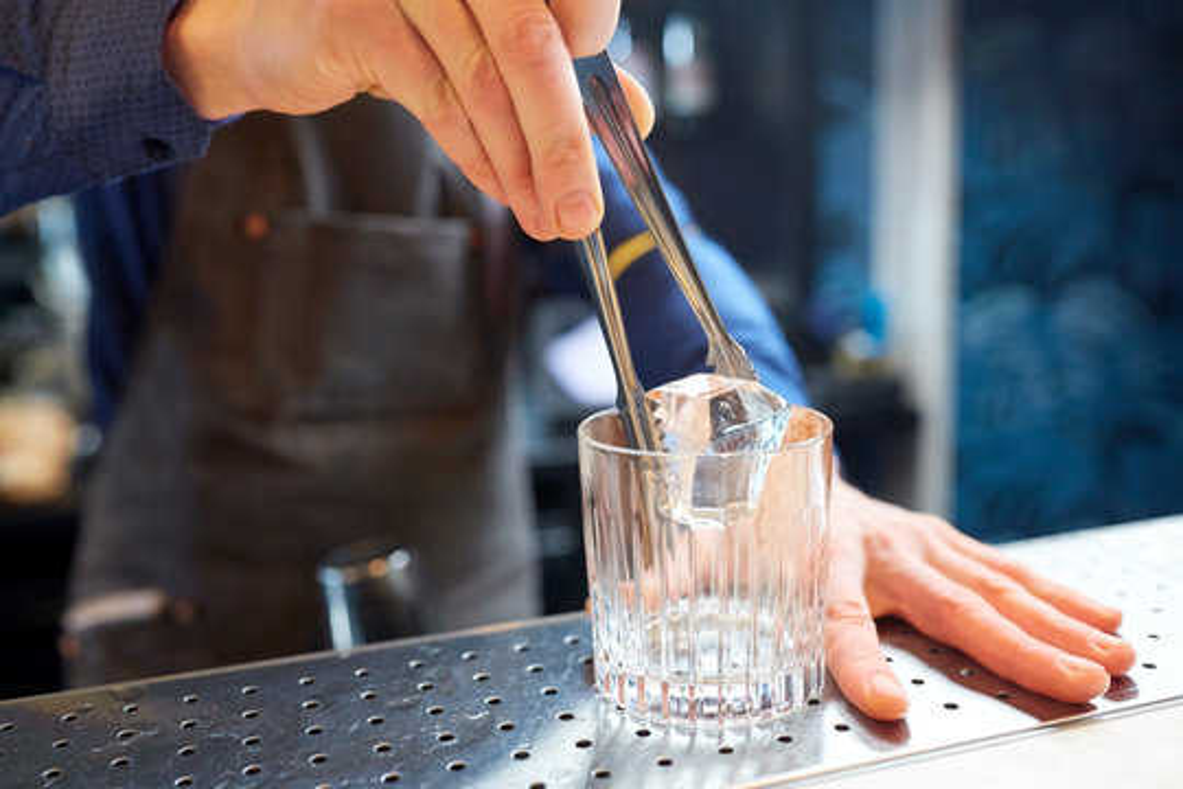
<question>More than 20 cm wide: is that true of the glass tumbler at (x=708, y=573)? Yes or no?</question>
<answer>No.</answer>
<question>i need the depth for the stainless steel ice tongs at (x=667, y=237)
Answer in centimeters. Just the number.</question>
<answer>57</answer>
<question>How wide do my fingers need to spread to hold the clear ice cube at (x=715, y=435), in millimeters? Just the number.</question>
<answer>49</answer>
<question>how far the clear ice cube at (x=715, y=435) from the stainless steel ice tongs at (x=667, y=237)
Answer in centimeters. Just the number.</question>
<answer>7</answer>
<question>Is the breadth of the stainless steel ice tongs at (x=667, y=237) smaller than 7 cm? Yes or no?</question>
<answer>Yes.</answer>
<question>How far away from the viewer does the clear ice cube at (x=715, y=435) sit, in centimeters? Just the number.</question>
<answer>57</answer>
